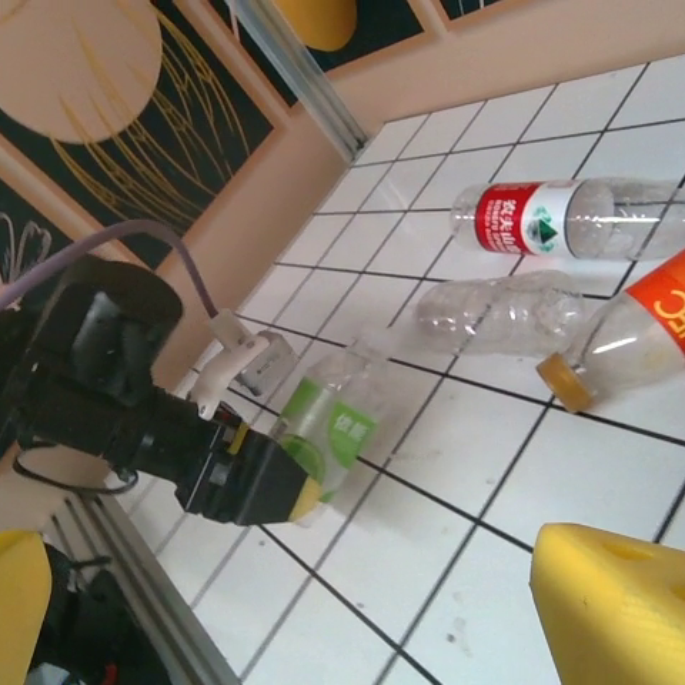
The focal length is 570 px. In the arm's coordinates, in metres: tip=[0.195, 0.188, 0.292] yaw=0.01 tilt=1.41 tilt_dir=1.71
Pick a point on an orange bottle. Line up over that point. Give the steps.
Orange bottle: at (662, 321)
Where the gripper would land: below the picture
Gap right in the picture ≈ 0.112 m
Gap up in the picture ≈ 0.220 m
Picture right, in the arm's axes = (cos(yaw), sin(yaw)) = (cos(0.01), sin(0.01)) = (1.000, 0.010)
Picture up, in the arm's axes = (-sin(yaw), cos(yaw)) = (-0.010, 1.000)
Move = gap right × picture right + gap up × picture up = 0.112 × (1.000, 0.010) + 0.220 × (-0.010, 1.000) = (0.110, 0.221) m
New position = tip + move = (0.195, 0.188) + (0.110, 0.221) = (0.305, 0.409) m
Length of the move = √(0.110² + 0.221²) = 0.247 m
Lined up to begin with (within 0.02 m)? 0.247 ≥ 0.02, so no
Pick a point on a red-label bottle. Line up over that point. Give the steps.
Red-label bottle: at (577, 214)
Where the gripper would land: below the picture
Gap right in the picture ≈ 0.119 m
Gap up in the picture ≈ 0.350 m
Picture right, in the arm's axes = (cos(yaw), sin(yaw)) = (cos(0.01), sin(0.01)) = (1.000, 0.010)
Picture up, in the arm's axes = (-sin(yaw), cos(yaw)) = (-0.010, 1.000)
Move = gap right × picture right + gap up × picture up = 0.119 × (1.000, 0.010) + 0.350 × (-0.010, 1.000) = (0.115, 0.351) m
New position = tip + move = (0.195, 0.188) + (0.115, 0.351) = (0.310, 0.539) m
Length of the move = √(0.115² + 0.351²) = 0.369 m
Lined up to begin with (within 0.02 m)? 0.369 ≥ 0.02, so no
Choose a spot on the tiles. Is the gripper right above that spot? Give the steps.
Tiles: at (562, 471)
Where the gripper would land: below the picture
Gap right in the picture ≈ 0.019 m
Gap up in the picture ≈ 0.189 m
Picture right, in the arm's axes = (cos(yaw), sin(yaw)) = (cos(0.01), sin(0.01)) = (1.000, 0.010)
Picture up, in the arm's axes = (-sin(yaw), cos(yaw)) = (-0.010, 1.000)
Move = gap right × picture right + gap up × picture up = 0.019 × (1.000, 0.010) + 0.189 × (-0.010, 1.000) = (0.017, 0.189) m
New position = tip + move = (0.195, 0.188) + (0.017, 0.189) = (0.212, 0.377) m
Length of the move = √(0.017² + 0.189²) = 0.190 m
Lined up (within 0.02 m)? 0.190 ≥ 0.02, so no
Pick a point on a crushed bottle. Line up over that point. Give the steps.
Crushed bottle: at (505, 307)
Where the gripper would land: below the picture
Gap right in the picture ≈ 0.039 m
Gap up in the picture ≈ 0.353 m
Picture right, in the arm's axes = (cos(yaw), sin(yaw)) = (cos(0.01), sin(0.01)) = (1.000, 0.010)
Picture up, in the arm's axes = (-sin(yaw), cos(yaw)) = (-0.010, 1.000)
Move = gap right × picture right + gap up × picture up = 0.039 × (1.000, 0.010) + 0.353 × (-0.010, 1.000) = (0.035, 0.353) m
New position = tip + move = (0.195, 0.188) + (0.035, 0.353) = (0.230, 0.541) m
Length of the move = √(0.035² + 0.353²) = 0.355 m
Lined up to begin with (within 0.02 m)? 0.355 ≥ 0.02, so no
